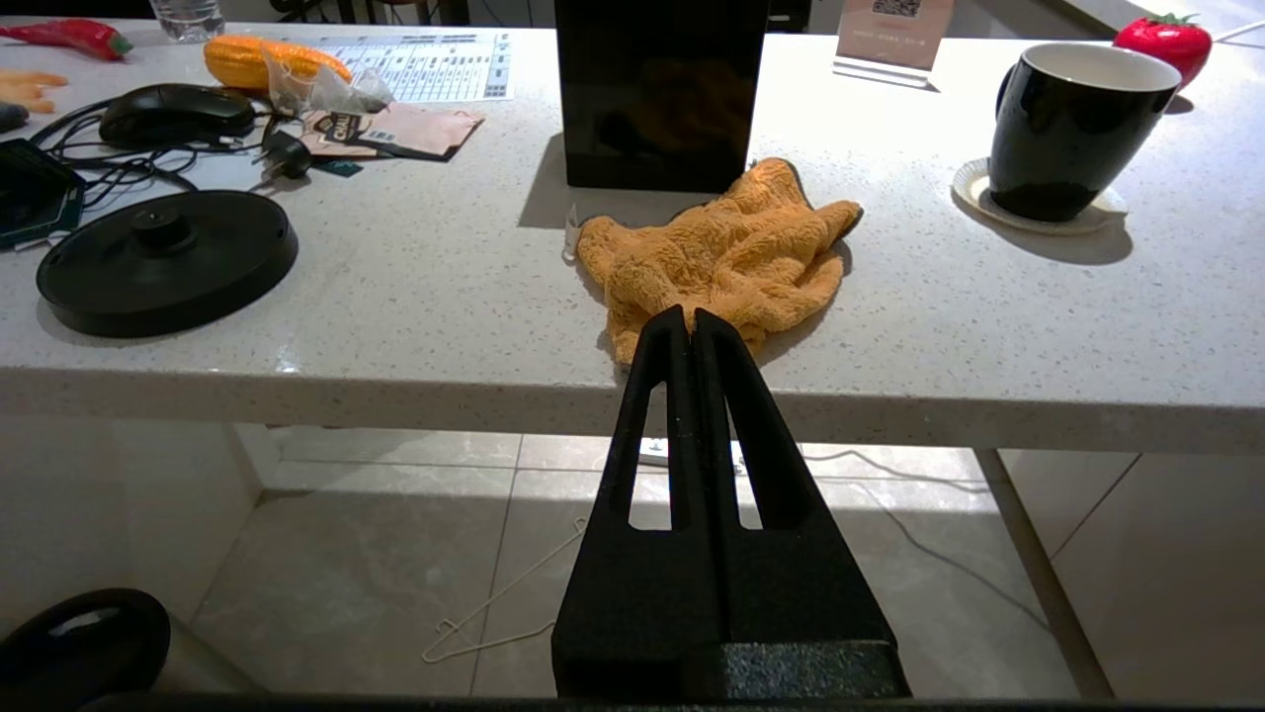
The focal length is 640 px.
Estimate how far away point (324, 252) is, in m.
0.427
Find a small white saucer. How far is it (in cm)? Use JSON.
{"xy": [1104, 214], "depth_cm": 47.1}
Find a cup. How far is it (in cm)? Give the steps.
Pixel: (1087, 92)
Opposite edges: (1003, 81), (1126, 163)
Apparent span = √((1126 - 1003)² + (163 - 81)²) = 148 px
Actual span ≈ 9.8 cm
Distance from the camera = focal length · actual span / apparent span = 640 · 9.8 / 148 = 42.4 cm
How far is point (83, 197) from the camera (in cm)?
46.0
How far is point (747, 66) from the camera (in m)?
0.428
